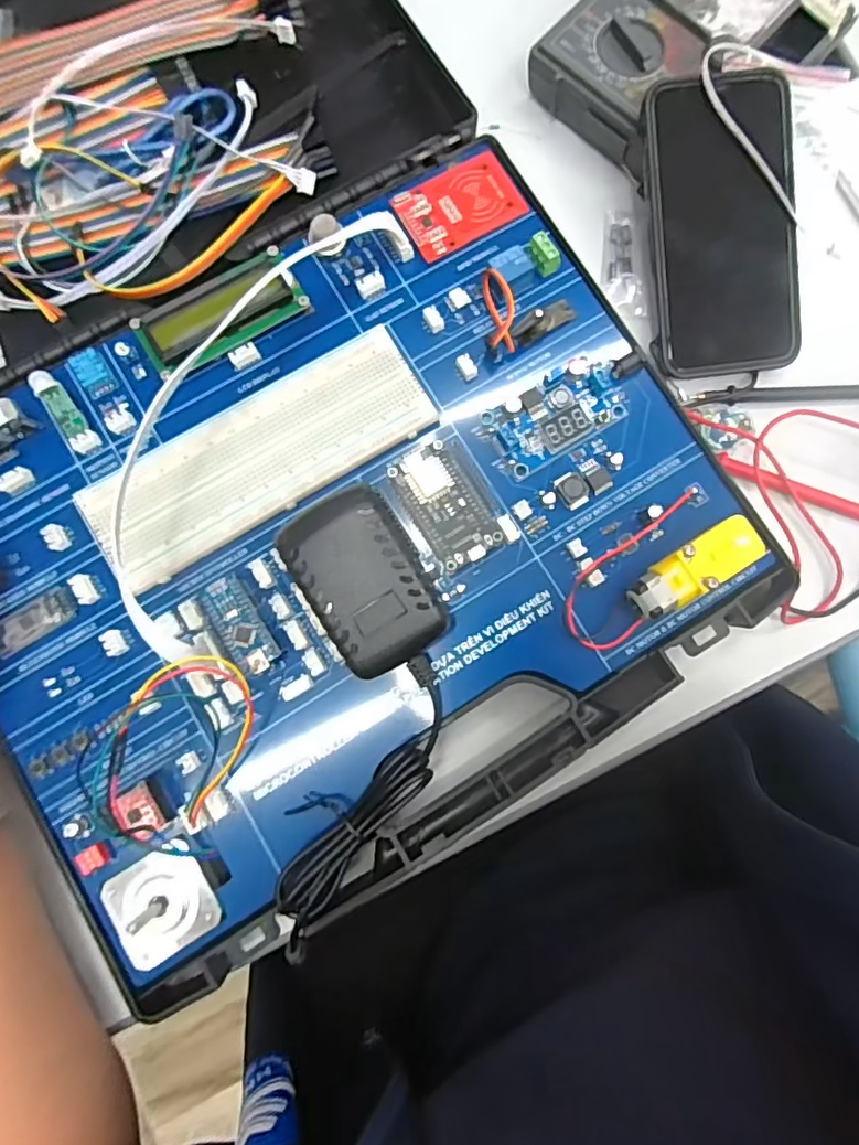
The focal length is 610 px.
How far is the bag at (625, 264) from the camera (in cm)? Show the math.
Edges: (614, 210), (632, 318)
True span across the view: about 6.4 cm
Span in pixels = sqrt((632 - 614)^2 + (318 - 210)^2) = 109 px
Depth = focal length * true span / span in pixels = 610 * 6.4 / 109 = 35.8 cm
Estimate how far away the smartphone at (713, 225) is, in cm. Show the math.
Edges: (716, 73), (728, 376)
True span across the view: about 16.3 cm
Span in pixels = sqrt((728 - 716)^2 + (376 - 73)^2) = 303 px
Depth = focal length * true span / span in pixels = 610 * 16.3 / 303 = 32.8 cm
